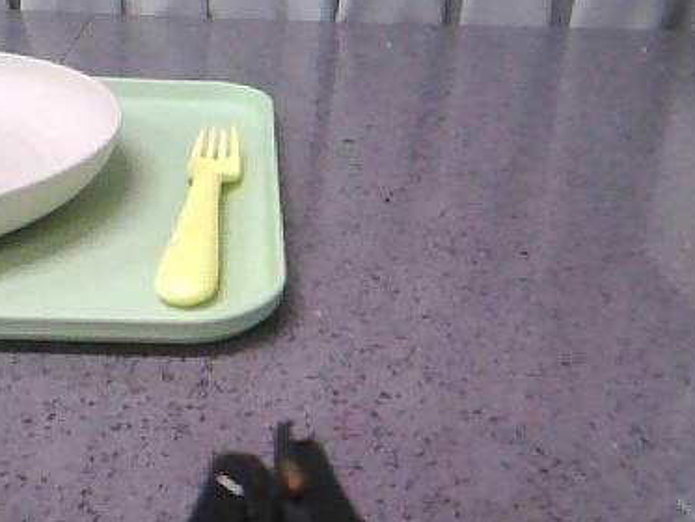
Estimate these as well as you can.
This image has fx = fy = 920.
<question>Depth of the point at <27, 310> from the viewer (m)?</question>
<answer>around 0.305 m</answer>
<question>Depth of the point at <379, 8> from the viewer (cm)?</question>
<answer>around 72.7 cm</answer>
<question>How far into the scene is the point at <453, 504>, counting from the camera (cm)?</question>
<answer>around 24.2 cm</answer>
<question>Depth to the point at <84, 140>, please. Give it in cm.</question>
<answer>around 42.9 cm</answer>
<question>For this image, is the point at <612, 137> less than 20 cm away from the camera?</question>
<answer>no</answer>
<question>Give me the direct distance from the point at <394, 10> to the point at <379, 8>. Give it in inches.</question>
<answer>around 0.5 in</answer>
